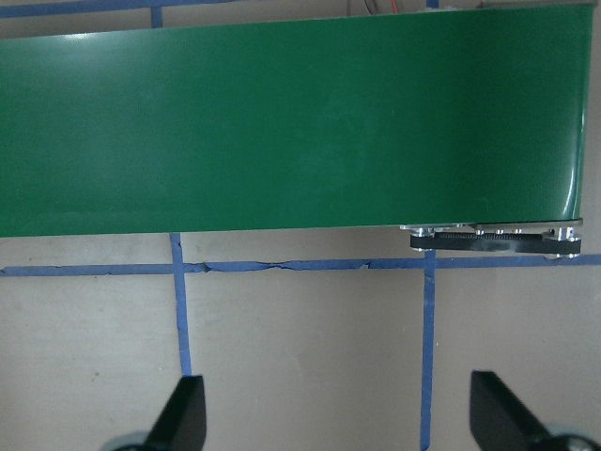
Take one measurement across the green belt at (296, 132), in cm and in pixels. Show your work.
Physical span ≈ 14.8 cm
Edges: (291, 22), (301, 226)
Span in pixels = √((301 − 291)² + (226 − 22)²) = 204 px
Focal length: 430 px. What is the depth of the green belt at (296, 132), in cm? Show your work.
Distance = focal length × physical span / span in pixels = 430 × 14.8 / 204 = 31.2 cm
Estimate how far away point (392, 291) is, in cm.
41.2
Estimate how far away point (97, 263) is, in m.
0.422
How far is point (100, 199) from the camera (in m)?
0.339
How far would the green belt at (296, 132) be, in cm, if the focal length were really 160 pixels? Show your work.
Distance = focal length × physical span / span in pixels = 160 × 14.8 / 204 = 11.6 cm
